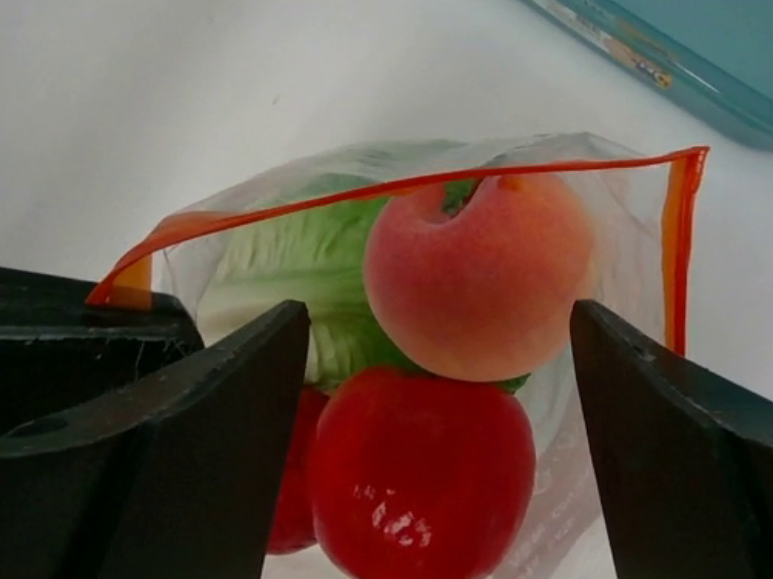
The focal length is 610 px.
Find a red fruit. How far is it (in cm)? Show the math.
Location: (419, 471)
Opposite edges: (308, 466), (527, 504)
Apparent size = √((527 − 308)² + (504 − 466)²) = 222 px
True size ≈ 7.2 cm
Distance = focal length × true size / apparent size = 610 × 7.2 / 222 = 19.8 cm
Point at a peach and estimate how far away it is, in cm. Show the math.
Location: (475, 282)
Opposite edges: (364, 277), (584, 277)
Apparent size = 584 − 364 = 220 px
True size ≈ 6.8 cm
Distance = focal length × true size / apparent size = 610 × 6.8 / 220 = 18.9 cm
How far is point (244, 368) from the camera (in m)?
0.10
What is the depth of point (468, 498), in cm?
18.1
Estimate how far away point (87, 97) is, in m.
0.42
